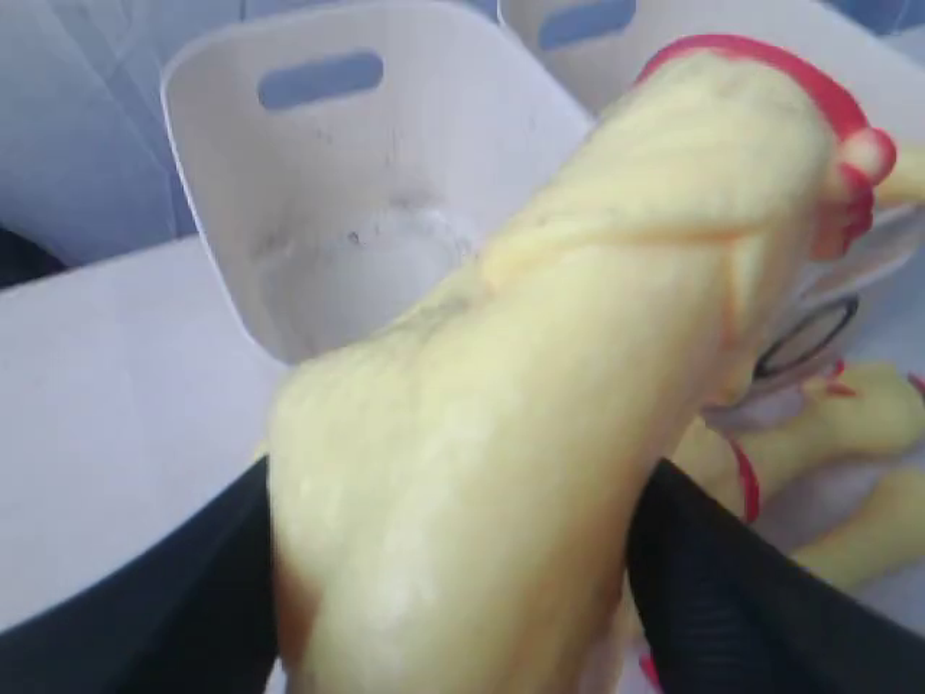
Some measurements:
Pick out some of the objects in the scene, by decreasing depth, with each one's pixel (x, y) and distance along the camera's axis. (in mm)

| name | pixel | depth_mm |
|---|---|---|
| white plastic bin | [596, 49] | 489 |
| white plastic bin | [337, 162] | 459 |

